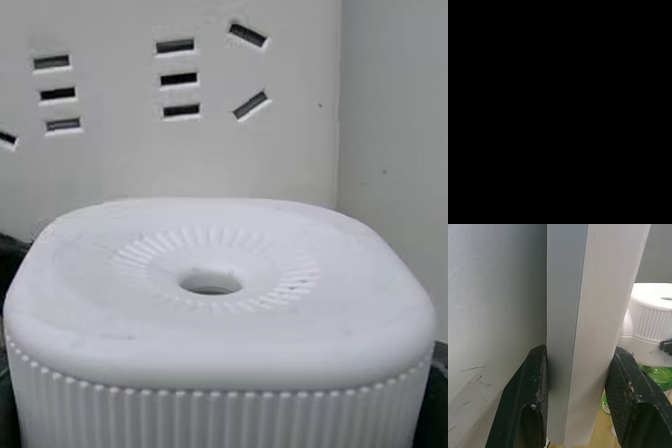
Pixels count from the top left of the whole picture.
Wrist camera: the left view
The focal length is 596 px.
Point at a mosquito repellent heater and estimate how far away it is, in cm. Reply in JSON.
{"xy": [213, 383], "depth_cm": 6.4}
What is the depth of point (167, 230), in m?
0.100
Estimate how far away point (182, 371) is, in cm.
6.4
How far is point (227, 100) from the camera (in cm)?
11.0
